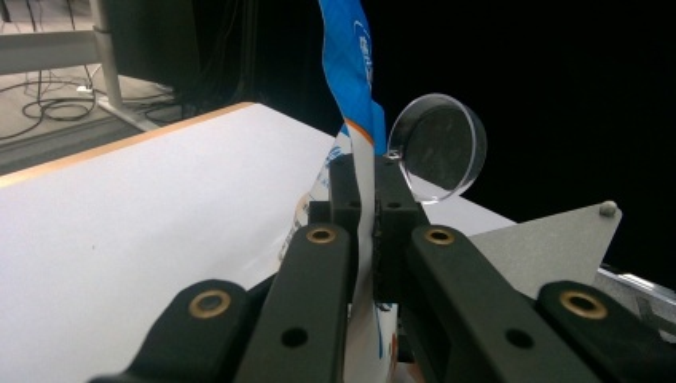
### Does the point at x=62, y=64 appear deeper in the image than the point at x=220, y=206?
yes

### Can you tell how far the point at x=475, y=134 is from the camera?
It's 22.0 cm away.

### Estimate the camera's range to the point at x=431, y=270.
Looks like 6.7 cm.

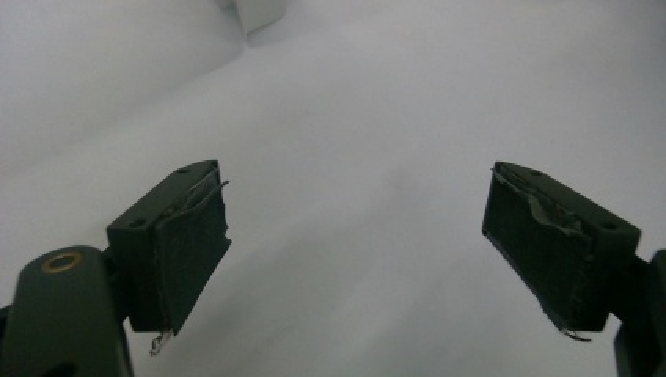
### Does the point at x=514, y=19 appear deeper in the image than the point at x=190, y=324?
yes

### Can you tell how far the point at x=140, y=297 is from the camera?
It's 6.9 cm away.

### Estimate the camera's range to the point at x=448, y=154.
Looks like 16.4 cm.

